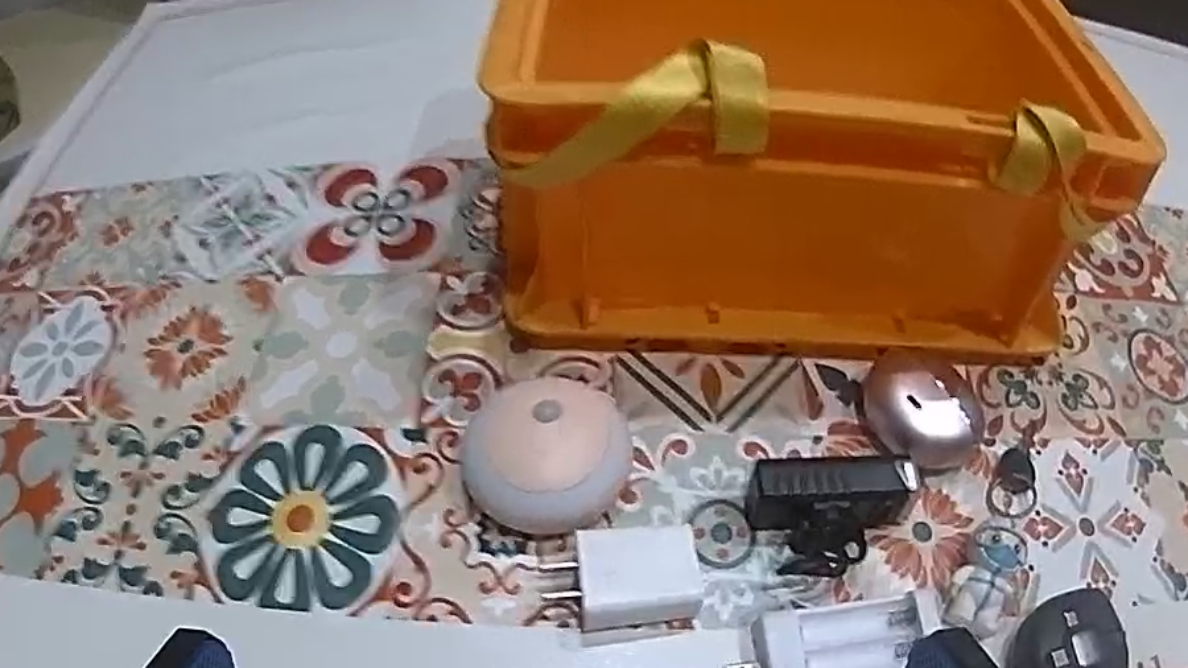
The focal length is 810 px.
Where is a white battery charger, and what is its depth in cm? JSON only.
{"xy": [832, 659], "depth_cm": 30.0}
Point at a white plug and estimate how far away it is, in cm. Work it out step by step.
Pixel: (634, 580)
Edges: (619, 527), (626, 627)
Apparent span = sqrt((626 - 619)**2 + (627 - 527)**2) = 100 px
Physical span ~ 3.9 cm
Distance = focal length * physical span / apparent span = 810 * 3.9 / 100 = 31.6 cm
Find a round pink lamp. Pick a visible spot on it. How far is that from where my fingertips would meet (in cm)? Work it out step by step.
Where the fingertips would meet: at (568, 618), depth ~ 13.1 cm
Round pink lamp: at (548, 454), depth ~ 32.7 cm
Ahead = object depth - fingertip depth = 32.7 - 13.1 = 19.6 cm
Right of the fingertips ~ -0.8 cm
Down from the fingertips ~ -1.6 cm
Distance = sqrt(ahead**2 + right**2 + down**2) = sqrt(19.6**2 + (-0.8)**2 + (-1.6)**2) = 19.7 cm
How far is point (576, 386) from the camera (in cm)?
35.0
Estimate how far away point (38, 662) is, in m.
0.306
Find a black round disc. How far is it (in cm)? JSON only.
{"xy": [1069, 655], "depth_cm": 27.2}
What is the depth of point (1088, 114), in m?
0.308
